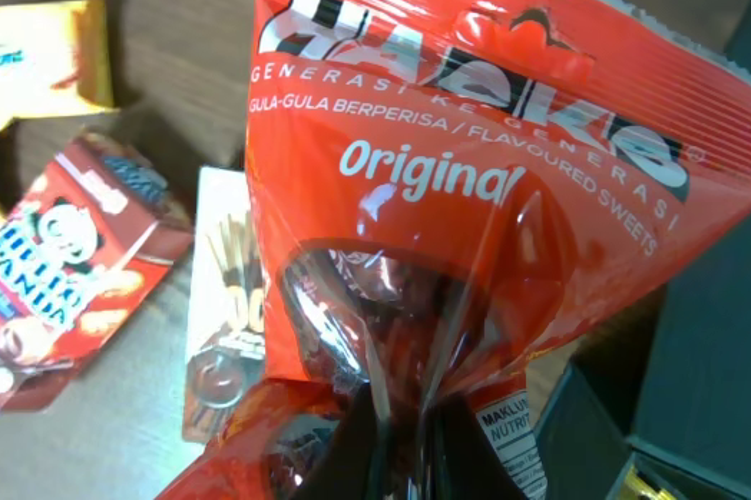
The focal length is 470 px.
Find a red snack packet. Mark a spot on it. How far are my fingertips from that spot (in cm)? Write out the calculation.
Where the fingertips would meet: at (401, 407), depth ≈ 9.5 cm
Red snack packet: at (89, 244), depth ≈ 22.1 cm
Forward = object depth - fingertip depth = 22.1 - 9.5 = 12.6 cm
Right of the fingertips ≈ -15.1 cm
Down from the fingertips ≈ -3.3 cm
Straight-line distance = √(forward² + right² + down²) = √(12.6² + (-15.1)² + (-3.3)²) = 19.9 cm
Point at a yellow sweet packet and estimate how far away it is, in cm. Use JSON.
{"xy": [37, 42], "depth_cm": 23.2}
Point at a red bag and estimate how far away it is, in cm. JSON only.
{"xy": [509, 148], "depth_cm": 8.0}
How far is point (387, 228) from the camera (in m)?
0.081
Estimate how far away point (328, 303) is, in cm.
8.6
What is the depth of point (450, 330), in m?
0.079
